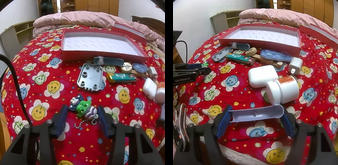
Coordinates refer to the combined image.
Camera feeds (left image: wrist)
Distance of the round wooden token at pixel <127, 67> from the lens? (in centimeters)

16.6

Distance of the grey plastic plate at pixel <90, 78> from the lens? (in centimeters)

15.7

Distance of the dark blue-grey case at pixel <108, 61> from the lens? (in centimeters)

17.8

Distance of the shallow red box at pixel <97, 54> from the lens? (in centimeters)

17.0

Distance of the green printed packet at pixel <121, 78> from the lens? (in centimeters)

15.0

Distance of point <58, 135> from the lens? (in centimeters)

6.2

